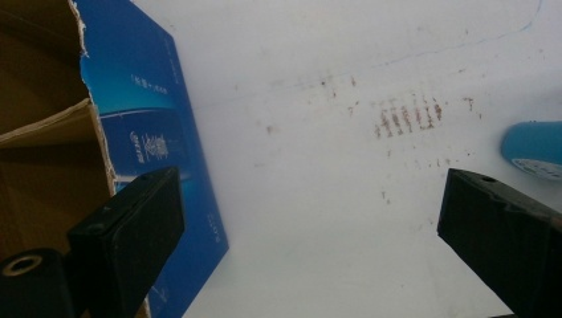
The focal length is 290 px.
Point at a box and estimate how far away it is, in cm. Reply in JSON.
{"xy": [77, 162], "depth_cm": 26.1}
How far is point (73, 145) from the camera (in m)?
0.261
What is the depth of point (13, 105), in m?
0.217
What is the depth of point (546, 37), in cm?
29.1
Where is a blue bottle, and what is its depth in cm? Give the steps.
Location: (532, 145)
Opposite edges: (531, 122), (531, 172)
Size in the image = 172 - 122 = 50 px
Real size: about 4.9 cm
Distance = focal length * real size / size in the image = 290 * 4.9 / 50 = 28.4 cm
